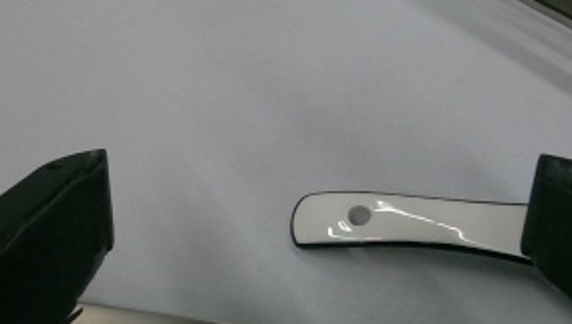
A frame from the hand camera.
Q: Can you tell me which is farther away, pixel (558, 208) or pixel (248, 87)?
A) pixel (558, 208) B) pixel (248, 87)
A: B)
Q: Please tell me the depth of pixel (361, 200) as seen from the camera.
A) 39mm B) 70mm C) 124mm D) 219mm
A: C)
Q: is pixel (504, 39) further away than 130mm from cam
A) No B) Yes
A: B)
Q: How far is pixel (236, 45) from where the picture was taken?
A) 87mm B) 175mm
A: B)
